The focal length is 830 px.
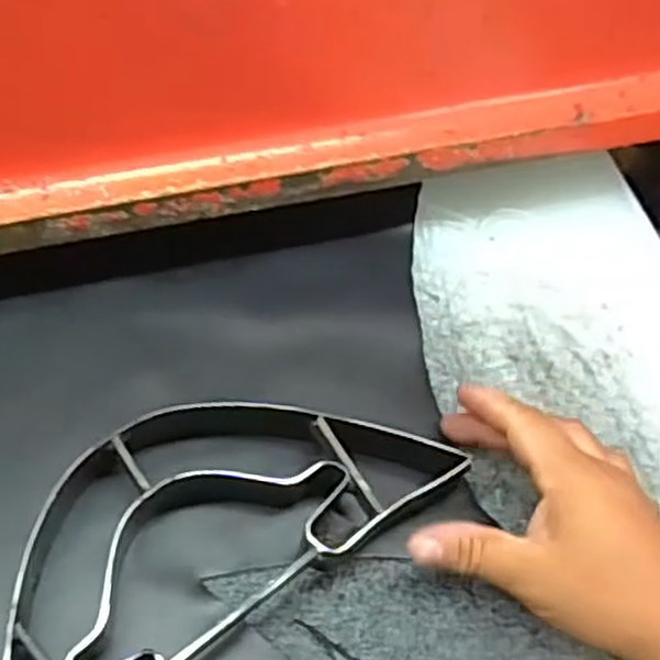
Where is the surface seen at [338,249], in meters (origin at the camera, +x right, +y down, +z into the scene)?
(0.003, -0.048, 0.528)

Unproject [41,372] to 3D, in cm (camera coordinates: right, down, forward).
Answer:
(-16.1, 2.4, 44.2)

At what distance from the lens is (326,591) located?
0.401m

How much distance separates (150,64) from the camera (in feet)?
1.397

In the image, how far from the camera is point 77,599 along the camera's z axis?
0.380 meters

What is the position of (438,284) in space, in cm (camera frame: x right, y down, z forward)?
(6.1, -2.4, 51.4)

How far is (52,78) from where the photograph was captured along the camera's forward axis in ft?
1.316

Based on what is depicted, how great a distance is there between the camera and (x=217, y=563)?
1.308ft

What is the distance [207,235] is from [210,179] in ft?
0.202

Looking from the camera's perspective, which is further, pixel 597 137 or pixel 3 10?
pixel 597 137

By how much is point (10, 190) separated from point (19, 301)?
7.5 centimetres

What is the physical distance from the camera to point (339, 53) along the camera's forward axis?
0.480 m

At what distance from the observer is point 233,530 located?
411 mm

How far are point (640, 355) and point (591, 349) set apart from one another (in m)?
0.027

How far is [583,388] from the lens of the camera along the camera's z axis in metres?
0.489

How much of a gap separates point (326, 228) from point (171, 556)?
22.4 cm

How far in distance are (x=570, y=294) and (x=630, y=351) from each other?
4.7 centimetres

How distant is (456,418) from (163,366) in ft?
0.535

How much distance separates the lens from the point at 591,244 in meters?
0.545
